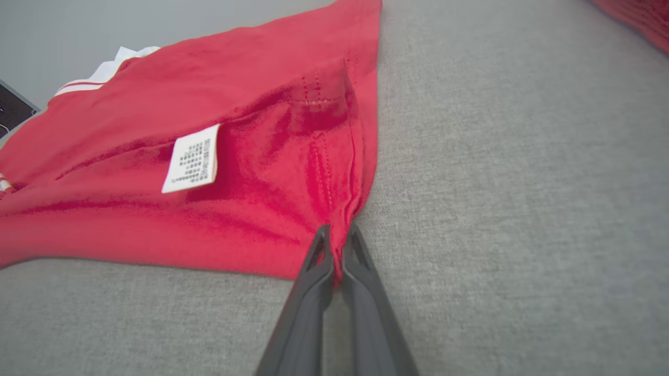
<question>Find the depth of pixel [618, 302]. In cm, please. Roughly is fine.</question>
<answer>7</answer>
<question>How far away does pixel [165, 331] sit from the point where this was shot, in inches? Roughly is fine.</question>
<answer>4</answer>
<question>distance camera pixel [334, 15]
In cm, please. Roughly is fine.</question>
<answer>19</answer>
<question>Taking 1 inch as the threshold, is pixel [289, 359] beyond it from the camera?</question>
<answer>yes</answer>
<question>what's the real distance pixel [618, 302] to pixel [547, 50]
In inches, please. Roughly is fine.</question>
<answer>5</answer>
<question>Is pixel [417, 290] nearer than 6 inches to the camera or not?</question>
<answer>yes</answer>
